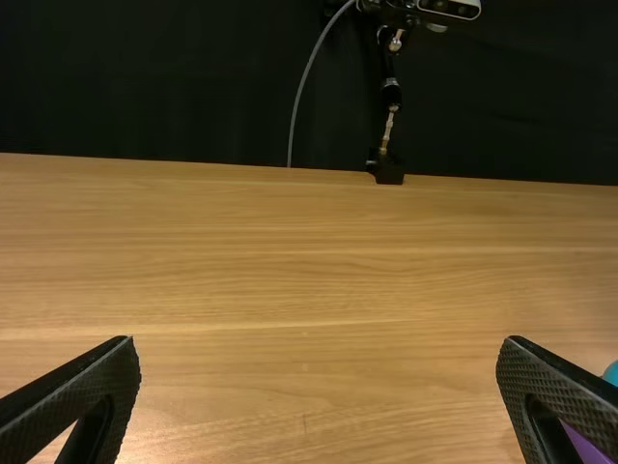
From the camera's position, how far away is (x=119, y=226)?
41.0cm

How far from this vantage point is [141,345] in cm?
28.0

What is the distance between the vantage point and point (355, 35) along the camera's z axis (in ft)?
1.94

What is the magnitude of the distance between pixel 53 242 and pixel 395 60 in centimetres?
57.3

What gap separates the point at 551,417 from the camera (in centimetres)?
6.6

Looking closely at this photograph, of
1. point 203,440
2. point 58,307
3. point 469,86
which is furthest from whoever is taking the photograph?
point 469,86

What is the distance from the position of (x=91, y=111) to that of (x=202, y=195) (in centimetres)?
26.3

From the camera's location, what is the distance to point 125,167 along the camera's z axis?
0.54m

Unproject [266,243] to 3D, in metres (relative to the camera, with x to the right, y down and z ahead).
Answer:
(-0.051, 0.014, 0.421)

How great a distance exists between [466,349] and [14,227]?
0.45 m

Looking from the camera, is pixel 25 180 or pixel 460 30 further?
pixel 460 30

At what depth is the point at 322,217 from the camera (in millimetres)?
488

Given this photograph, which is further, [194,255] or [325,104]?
[325,104]

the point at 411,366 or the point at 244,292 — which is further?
the point at 244,292

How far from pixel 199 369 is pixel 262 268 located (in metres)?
0.13

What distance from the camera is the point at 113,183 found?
1.621ft

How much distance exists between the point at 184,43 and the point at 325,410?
1.788ft

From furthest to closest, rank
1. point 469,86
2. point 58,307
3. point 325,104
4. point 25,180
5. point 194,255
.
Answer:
point 469,86 → point 325,104 → point 25,180 → point 194,255 → point 58,307

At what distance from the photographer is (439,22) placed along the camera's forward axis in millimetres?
462

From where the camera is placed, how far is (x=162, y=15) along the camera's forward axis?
1.776ft

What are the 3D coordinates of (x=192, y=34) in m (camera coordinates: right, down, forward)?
(-0.178, -0.292, 0.558)

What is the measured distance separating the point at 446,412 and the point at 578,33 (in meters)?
0.73

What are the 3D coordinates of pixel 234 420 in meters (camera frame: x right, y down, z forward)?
(-0.050, 0.122, 0.240)
